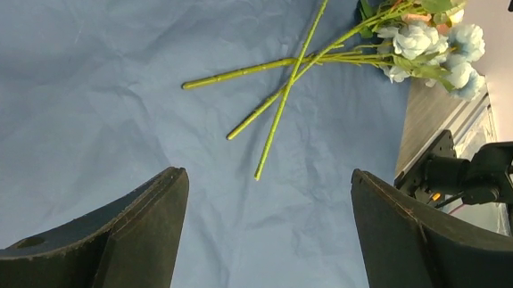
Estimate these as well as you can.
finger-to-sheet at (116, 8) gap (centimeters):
21.2
